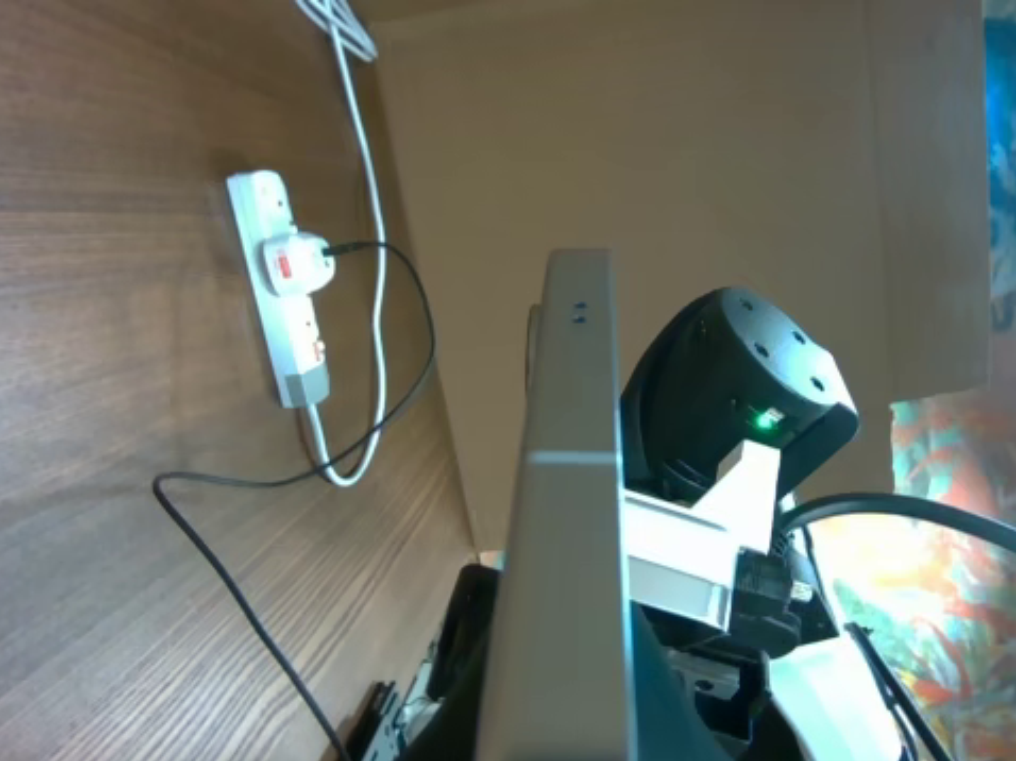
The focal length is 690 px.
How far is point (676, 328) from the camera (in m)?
0.254
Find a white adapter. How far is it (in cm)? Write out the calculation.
Position in the image: (264, 215)
Opposite edges: (266, 171), (323, 398)
Size in the image = √((323 − 266)² + (398 − 171)²) = 234 px
Real size ≈ 20.3 cm
Depth = focal length × real size / size in the image = 690 × 20.3 / 234 = 59.9 cm
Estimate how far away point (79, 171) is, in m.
0.418
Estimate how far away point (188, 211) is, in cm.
51.2
